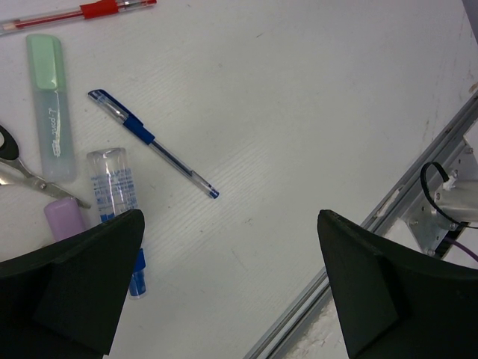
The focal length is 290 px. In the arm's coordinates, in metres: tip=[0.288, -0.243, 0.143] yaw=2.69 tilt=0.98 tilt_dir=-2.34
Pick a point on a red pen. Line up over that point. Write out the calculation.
Red pen: pixel (60, 16)
Where the gripper would land: (169, 203)
Gap right in the image ~ -0.093 m
Gap up in the image ~ 0.157 m
Image right, in the arm's axes = (cos(yaw), sin(yaw)) = (cos(2.69), sin(2.69)) = (-0.900, 0.436)
Image up, in the arm's axes = (-sin(yaw), cos(yaw)) = (-0.436, -0.900)
Move = gap right * image right + gap up * image up = -0.093 * (-0.900, 0.436) + 0.157 * (-0.436, -0.900) = (0.015, -0.182) m
New position = tip + move = (0.288, -0.243) + (0.015, -0.182) = (0.303, -0.425) m
Distance to move = sqrt(0.015**2 + (-0.182)**2) = 0.183 m
Lined up to begin with (within 0.02 m)? 0.183 >= 0.02, so no
